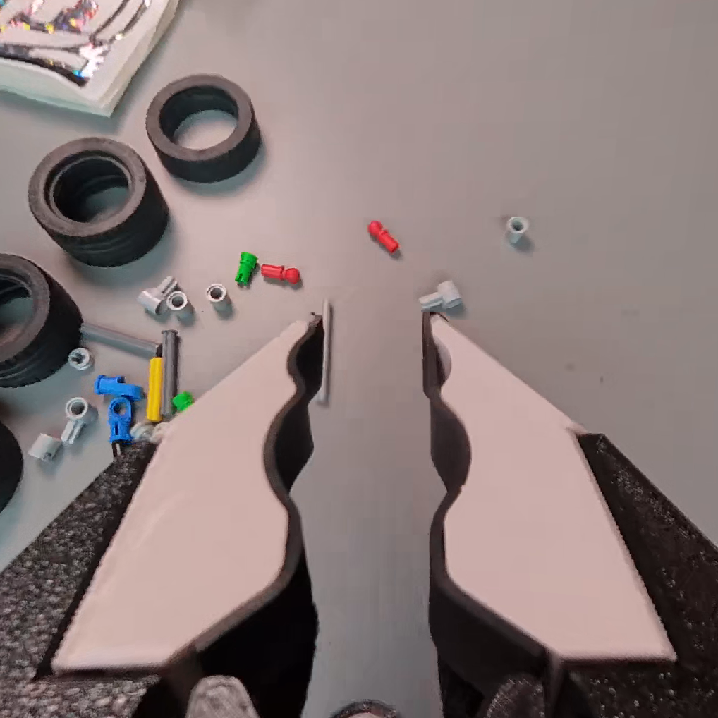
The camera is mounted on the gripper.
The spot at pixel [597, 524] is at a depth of 7.7 cm.
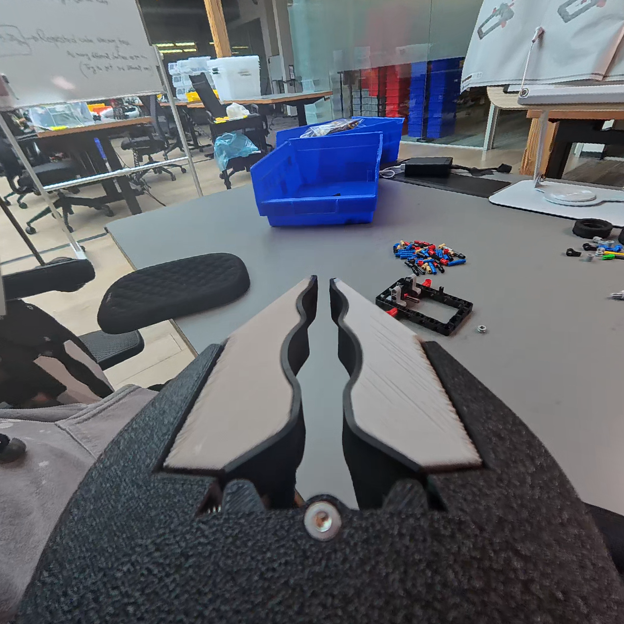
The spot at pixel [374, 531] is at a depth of 5.0 cm.
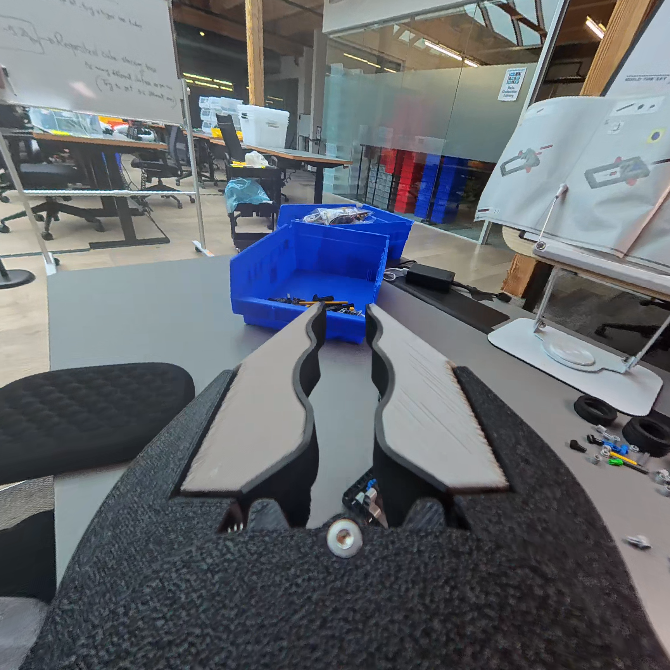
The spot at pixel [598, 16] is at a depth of 304.2 cm.
